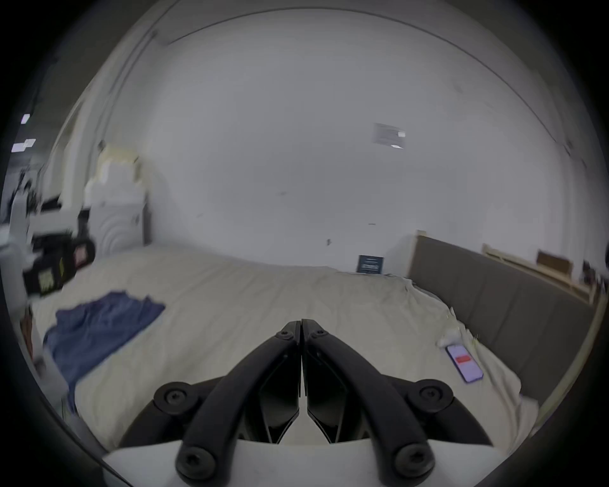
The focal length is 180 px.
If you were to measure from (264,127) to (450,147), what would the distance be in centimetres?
137.7

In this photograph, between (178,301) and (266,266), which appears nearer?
(178,301)

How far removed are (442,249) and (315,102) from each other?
1.19 meters

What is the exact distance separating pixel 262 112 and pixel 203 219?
896 mm

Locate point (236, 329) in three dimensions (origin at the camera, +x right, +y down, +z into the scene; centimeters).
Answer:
(-20.6, 25.9, 48.2)

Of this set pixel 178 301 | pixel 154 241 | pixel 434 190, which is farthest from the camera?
pixel 154 241

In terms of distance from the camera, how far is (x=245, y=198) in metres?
1.16

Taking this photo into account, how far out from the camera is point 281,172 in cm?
110.7

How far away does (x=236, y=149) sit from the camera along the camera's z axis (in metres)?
1.10

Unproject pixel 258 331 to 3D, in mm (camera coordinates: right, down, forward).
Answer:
(-139, 264, 492)

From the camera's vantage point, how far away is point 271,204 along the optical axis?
1150mm

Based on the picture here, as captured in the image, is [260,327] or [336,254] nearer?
[260,327]

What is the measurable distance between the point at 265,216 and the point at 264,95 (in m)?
0.91

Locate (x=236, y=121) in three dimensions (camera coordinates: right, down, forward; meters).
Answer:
(-0.495, -0.892, 1.056)

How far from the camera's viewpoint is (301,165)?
1085mm

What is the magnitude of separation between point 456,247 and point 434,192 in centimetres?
60.4

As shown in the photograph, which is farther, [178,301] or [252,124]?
[252,124]

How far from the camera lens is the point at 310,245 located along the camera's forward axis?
3.860 feet

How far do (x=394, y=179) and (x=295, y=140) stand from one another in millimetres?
699

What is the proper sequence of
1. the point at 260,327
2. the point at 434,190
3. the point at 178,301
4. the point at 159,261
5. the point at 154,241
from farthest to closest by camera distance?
1. the point at 154,241
2. the point at 434,190
3. the point at 159,261
4. the point at 178,301
5. the point at 260,327

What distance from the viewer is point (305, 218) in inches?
45.19

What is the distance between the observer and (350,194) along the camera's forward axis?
109.3cm

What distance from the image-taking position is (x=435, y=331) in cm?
46.6
